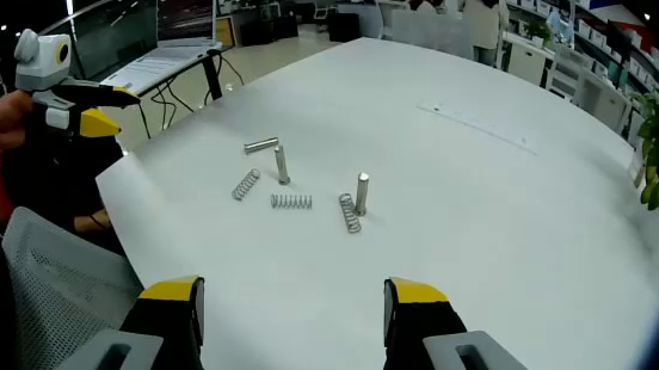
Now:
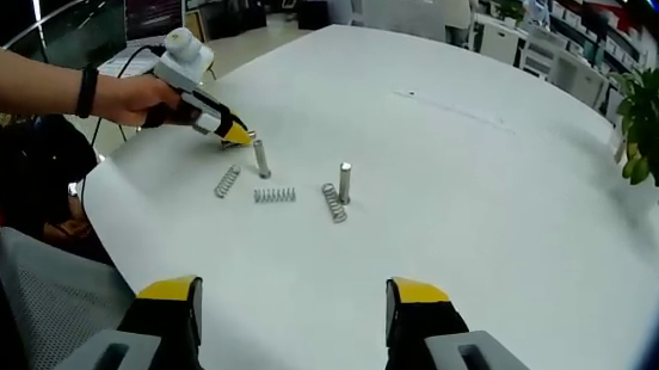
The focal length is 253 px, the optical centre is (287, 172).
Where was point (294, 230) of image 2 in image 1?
[307, 238]
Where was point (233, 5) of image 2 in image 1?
[265, 13]
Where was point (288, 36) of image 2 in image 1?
[318, 47]
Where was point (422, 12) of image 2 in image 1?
[451, 28]
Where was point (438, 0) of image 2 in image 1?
[467, 16]
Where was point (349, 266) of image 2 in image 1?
[359, 278]
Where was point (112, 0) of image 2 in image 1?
[146, 0]
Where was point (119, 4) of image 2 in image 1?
[152, 4]
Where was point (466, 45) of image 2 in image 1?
[494, 64]
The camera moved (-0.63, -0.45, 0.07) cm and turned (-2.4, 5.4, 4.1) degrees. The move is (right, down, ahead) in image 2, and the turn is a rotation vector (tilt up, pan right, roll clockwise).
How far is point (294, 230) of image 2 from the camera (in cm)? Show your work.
In image 1: (307, 238)
Lens distortion: small
Without the rotation = (307, 238) rotated by (2.4, -5.4, -4.1) degrees = (287, 226)
Disparity in x = 287 - 294 = -7 px, too small to triangulate
Estimated depth ~ 28.3 cm
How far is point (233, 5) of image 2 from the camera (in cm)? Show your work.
In image 1: (265, 13)
Lens distortion: too large to triangulate
Estimated depth ~ 418.6 cm
